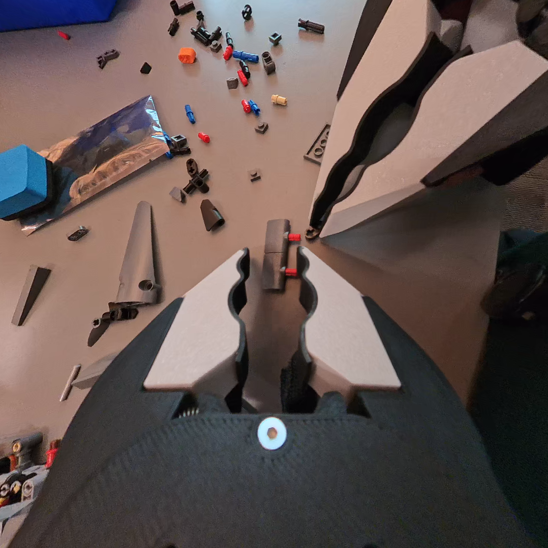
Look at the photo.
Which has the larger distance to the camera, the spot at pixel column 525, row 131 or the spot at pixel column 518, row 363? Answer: The spot at pixel column 518, row 363
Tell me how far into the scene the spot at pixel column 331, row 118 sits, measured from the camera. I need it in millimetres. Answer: ~174 mm
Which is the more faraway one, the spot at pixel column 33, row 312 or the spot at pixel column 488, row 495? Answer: The spot at pixel column 33, row 312
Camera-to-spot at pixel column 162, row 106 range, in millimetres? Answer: ~209 mm
